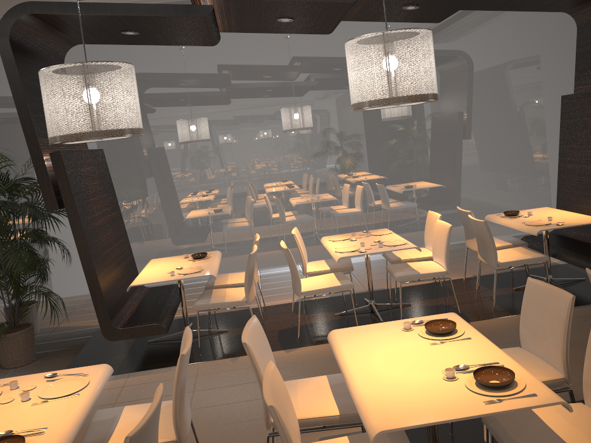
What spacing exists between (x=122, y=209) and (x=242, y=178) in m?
1.69

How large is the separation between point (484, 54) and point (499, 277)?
3.33m

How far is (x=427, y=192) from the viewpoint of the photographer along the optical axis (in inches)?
316

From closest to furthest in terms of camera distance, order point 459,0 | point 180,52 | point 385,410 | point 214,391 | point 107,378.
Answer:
point 385,410, point 107,378, point 214,391, point 459,0, point 180,52

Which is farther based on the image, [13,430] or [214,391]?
[214,391]

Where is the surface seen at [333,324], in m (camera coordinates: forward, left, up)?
(5.55, -0.37, -1.00)

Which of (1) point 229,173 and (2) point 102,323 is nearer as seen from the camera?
(2) point 102,323

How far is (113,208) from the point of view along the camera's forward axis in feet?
19.2

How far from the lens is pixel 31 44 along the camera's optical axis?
494cm

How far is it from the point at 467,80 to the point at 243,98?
3196 mm

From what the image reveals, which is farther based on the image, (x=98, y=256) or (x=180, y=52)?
(x=180, y=52)

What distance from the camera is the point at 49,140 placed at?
3.72 meters

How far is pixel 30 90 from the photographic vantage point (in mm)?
4701

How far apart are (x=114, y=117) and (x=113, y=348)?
2822mm

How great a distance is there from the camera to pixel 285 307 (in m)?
6.27

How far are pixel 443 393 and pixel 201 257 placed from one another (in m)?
3.79

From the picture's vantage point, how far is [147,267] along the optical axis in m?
5.73

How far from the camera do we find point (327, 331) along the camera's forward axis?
5361 mm

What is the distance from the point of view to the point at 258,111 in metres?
7.67

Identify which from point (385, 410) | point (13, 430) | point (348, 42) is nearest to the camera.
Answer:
point (385, 410)

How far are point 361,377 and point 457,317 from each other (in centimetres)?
89

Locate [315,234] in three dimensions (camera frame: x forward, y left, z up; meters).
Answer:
(7.97, -0.29, -0.19)

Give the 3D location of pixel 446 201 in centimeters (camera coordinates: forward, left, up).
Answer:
(807, -218, 29)
